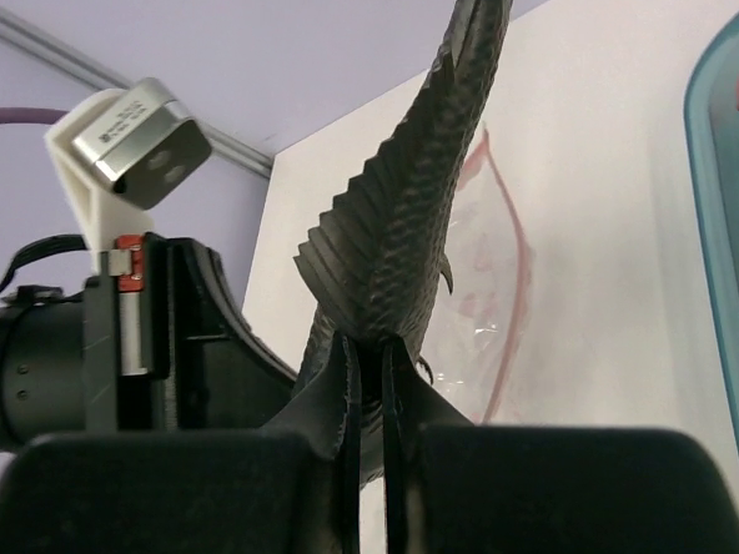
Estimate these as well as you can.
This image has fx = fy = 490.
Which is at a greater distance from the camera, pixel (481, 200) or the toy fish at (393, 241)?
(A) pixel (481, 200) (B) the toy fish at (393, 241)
(A)

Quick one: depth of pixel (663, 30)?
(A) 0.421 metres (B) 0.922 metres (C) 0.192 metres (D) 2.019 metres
(A)

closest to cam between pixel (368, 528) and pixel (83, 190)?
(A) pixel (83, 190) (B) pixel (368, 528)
(A)

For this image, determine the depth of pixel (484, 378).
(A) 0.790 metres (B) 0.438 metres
(B)

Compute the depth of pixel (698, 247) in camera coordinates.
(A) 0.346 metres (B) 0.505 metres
(A)

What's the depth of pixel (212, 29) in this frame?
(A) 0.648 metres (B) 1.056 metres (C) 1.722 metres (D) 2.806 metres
(A)

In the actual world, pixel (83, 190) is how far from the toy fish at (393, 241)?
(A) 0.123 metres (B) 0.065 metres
(A)

